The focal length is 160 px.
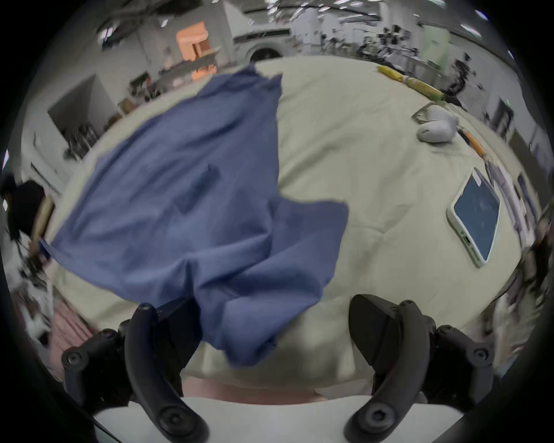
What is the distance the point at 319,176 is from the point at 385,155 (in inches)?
3.23

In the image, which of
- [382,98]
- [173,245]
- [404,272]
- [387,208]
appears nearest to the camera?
[404,272]

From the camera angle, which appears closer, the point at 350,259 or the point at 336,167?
the point at 350,259

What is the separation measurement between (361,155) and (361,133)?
43 mm

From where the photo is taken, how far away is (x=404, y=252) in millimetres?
99

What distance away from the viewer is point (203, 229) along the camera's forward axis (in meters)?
0.17

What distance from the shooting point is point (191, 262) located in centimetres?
16.3

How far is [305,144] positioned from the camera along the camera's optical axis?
0.16 m

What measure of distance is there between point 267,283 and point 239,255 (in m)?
0.04

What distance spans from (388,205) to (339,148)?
3.09 inches

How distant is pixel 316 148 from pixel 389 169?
7.8 cm

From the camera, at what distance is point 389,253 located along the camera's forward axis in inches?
4.03

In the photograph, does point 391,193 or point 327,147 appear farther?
point 327,147

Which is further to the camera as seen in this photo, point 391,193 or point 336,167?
point 336,167

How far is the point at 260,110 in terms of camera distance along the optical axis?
0.22 metres

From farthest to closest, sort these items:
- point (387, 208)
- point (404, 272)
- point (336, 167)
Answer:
point (336, 167) → point (387, 208) → point (404, 272)

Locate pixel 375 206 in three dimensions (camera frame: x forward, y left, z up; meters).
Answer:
(0.119, -0.081, 0.013)

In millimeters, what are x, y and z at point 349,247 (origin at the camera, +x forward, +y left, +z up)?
(112, -53, -19)

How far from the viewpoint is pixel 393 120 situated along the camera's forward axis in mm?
169

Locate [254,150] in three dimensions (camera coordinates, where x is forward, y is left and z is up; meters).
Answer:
(0.225, 0.034, 0.105)

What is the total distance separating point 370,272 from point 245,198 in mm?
124

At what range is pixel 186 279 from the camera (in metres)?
0.16

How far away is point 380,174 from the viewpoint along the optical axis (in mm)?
132
